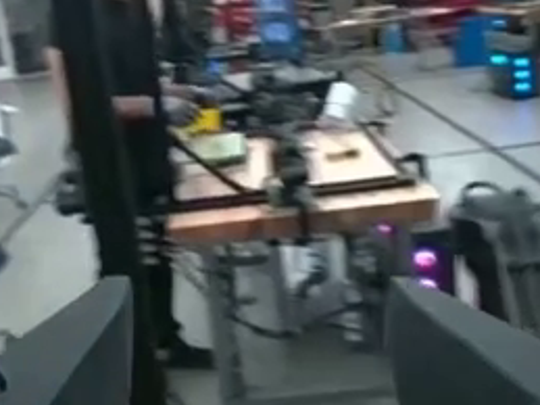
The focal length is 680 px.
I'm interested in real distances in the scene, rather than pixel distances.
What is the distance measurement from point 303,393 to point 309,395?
0.90 inches

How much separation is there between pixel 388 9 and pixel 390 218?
476.4 centimetres

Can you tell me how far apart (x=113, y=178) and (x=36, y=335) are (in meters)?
0.532

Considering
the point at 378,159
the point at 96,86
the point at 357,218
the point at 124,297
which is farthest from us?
the point at 378,159

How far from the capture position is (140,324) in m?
0.656

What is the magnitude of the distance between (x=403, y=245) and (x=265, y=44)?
167.7 cm

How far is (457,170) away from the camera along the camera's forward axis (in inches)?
185.67

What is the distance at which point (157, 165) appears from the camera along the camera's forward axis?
6.778 feet

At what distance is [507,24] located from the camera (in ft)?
21.337

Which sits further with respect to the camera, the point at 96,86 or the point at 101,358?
the point at 96,86

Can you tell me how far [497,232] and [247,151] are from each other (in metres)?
1.804

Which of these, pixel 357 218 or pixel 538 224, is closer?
pixel 538 224

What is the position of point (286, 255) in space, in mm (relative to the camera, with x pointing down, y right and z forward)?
(240, 65, 3097)

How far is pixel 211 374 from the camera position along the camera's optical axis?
257.3cm

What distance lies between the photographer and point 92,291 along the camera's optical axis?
0.097 m

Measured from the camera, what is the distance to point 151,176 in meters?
2.070

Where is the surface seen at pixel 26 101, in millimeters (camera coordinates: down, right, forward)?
(-858, -2078, 5552)

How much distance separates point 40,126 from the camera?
5667 millimetres

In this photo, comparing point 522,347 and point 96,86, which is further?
point 96,86

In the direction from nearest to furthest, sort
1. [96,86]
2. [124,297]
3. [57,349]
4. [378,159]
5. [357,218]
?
[57,349] < [124,297] < [96,86] < [357,218] < [378,159]

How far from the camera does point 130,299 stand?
101 millimetres

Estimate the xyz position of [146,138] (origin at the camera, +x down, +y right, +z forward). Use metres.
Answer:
(-0.194, -0.380, 2.036)

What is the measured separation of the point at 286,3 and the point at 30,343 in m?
3.378
